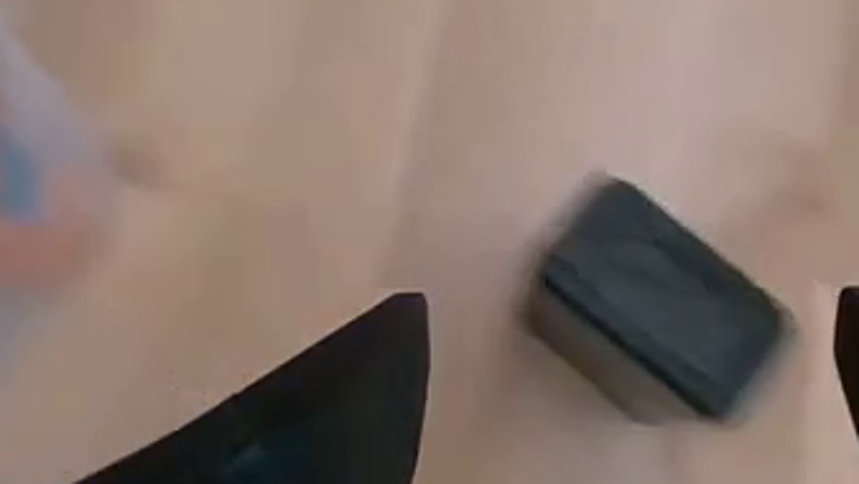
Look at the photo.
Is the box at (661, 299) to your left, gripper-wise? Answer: no
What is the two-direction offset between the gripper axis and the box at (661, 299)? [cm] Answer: 1.6 to the right, 3.2 down
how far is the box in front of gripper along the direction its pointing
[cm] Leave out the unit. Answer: 7.0
